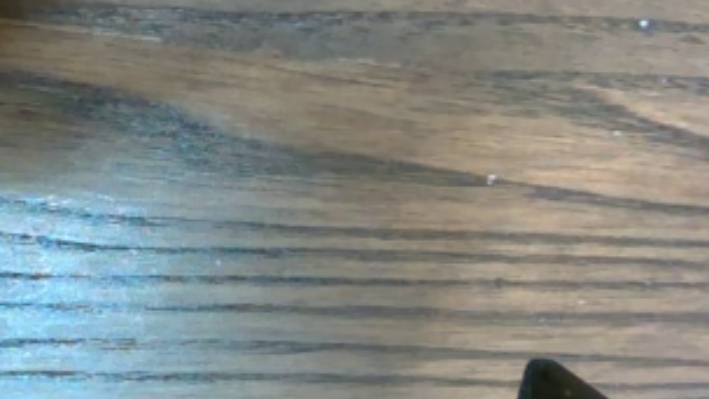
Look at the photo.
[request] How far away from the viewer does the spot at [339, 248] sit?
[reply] about 4.1 in
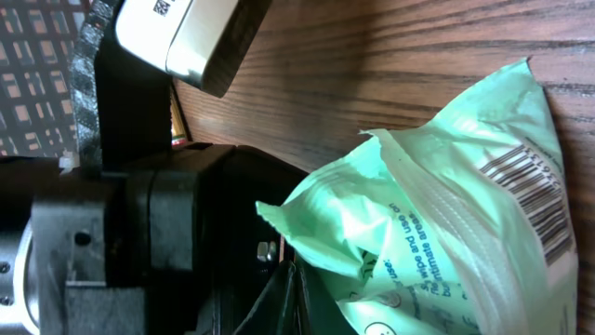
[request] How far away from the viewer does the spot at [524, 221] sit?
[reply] about 2.7 in
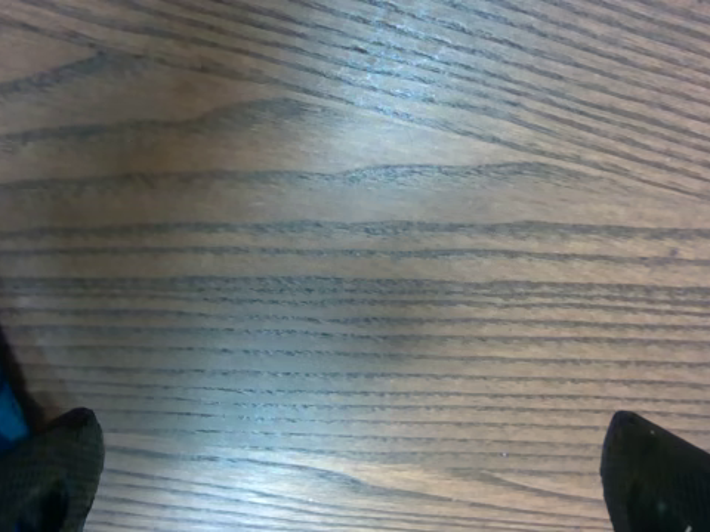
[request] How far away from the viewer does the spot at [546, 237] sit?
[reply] about 6.4 in
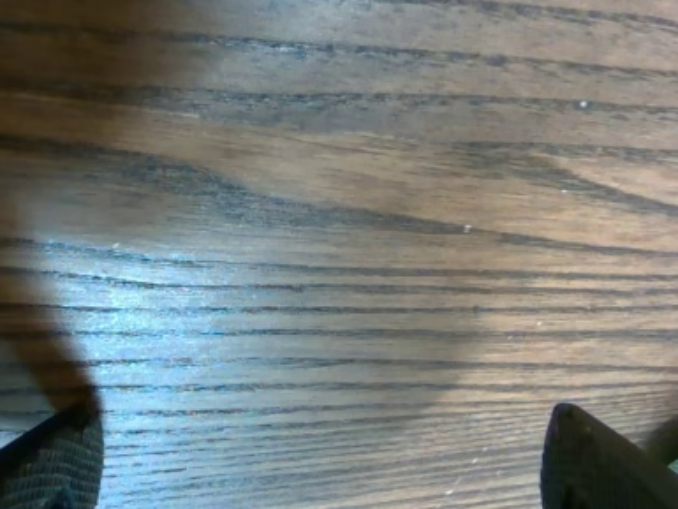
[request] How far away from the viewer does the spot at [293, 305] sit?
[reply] about 3.9 in
